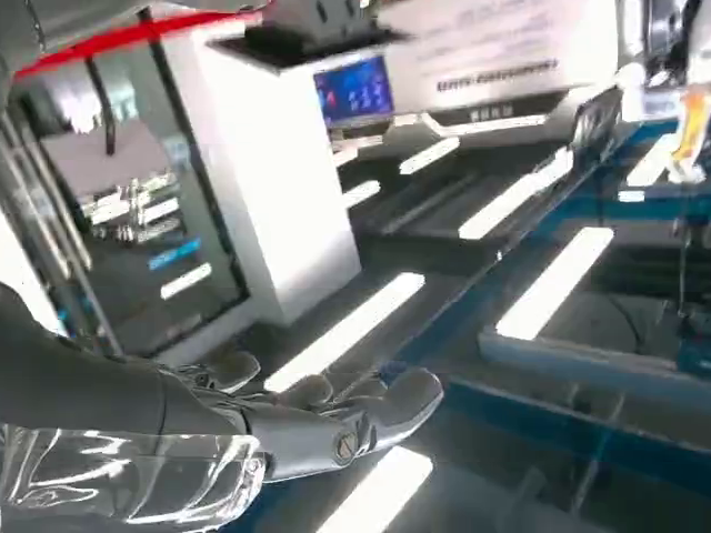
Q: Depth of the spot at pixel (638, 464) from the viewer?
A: About 179.0 cm from the camera.
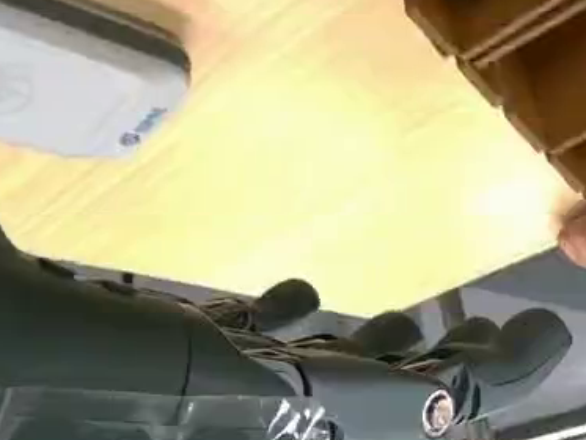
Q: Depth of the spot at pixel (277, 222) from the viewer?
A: About 51.6 cm from the camera.
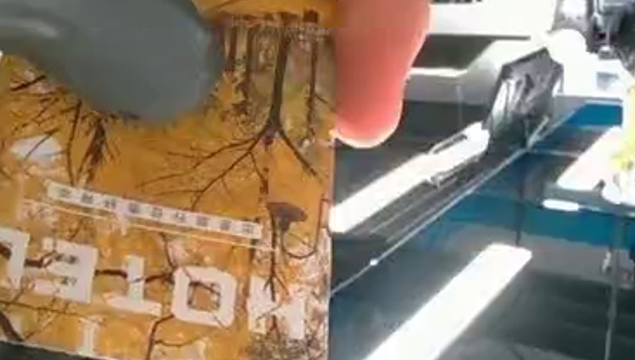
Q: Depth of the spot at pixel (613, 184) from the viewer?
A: About 188.6 cm from the camera.
